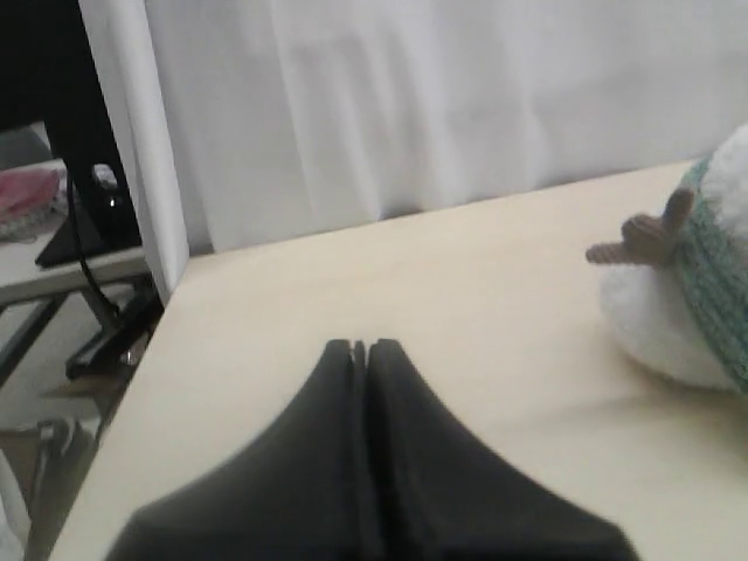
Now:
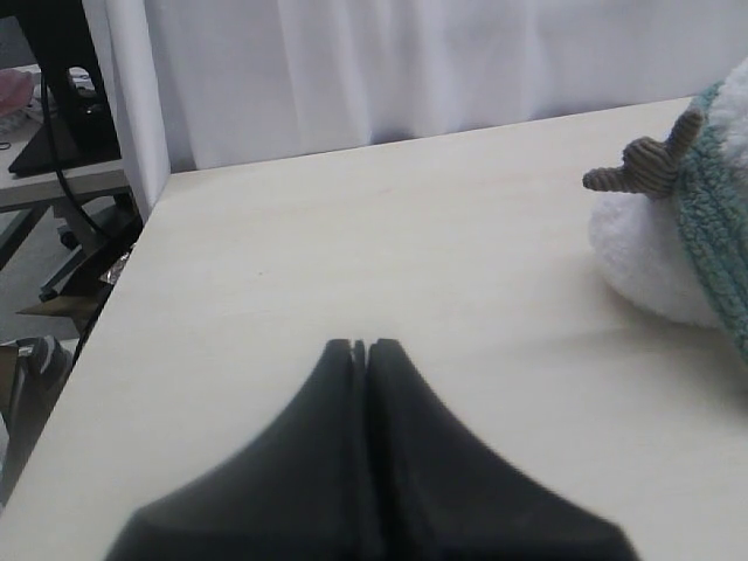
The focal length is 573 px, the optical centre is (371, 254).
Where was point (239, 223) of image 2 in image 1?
[255, 304]
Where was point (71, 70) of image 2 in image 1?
[96, 167]
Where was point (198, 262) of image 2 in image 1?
[215, 344]
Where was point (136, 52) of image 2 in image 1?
[156, 147]
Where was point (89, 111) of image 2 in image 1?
[112, 204]
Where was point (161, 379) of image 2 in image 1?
[181, 466]
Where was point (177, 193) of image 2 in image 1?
[196, 276]
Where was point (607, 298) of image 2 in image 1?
[621, 365]
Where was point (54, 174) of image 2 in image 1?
[78, 264]
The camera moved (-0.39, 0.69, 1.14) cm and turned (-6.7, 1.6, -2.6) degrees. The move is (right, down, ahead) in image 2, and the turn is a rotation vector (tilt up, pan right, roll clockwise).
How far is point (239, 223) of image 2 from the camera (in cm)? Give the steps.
In image 1: (255, 304)
Lens distortion: small
With the camera's turn undone = (255, 304) rotated by (6.7, -1.6, 2.6) degrees = (238, 231)
Disparity in y = 231 - 223 = 8 px, too small to triangulate
Estimated depth ~ 56.4 cm
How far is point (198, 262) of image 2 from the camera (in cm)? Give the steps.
In image 1: (215, 344)
Lens distortion: small
With the camera's turn undone = (215, 344) rotated by (6.7, -1.6, 2.6) degrees = (197, 269)
Disparity in y = 269 - 262 = 7 px, too small to triangulate
Estimated depth ~ 51.5 cm
